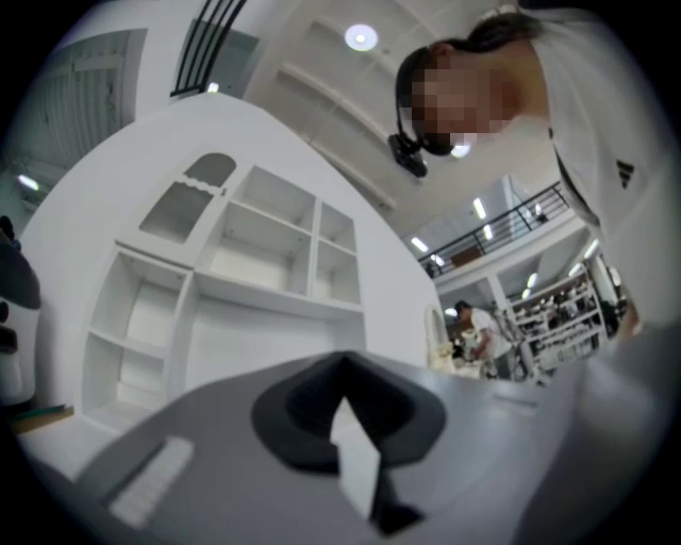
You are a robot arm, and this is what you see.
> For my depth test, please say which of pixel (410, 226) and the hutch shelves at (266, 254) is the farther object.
Pixel (410, 226) is further.
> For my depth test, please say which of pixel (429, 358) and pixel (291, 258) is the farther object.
Pixel (429, 358) is further.
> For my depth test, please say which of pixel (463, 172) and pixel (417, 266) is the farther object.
Pixel (463, 172) is further.
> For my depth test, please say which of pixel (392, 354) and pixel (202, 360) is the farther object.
Pixel (392, 354) is further.
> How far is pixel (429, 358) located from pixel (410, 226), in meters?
It's about 5.35 m.
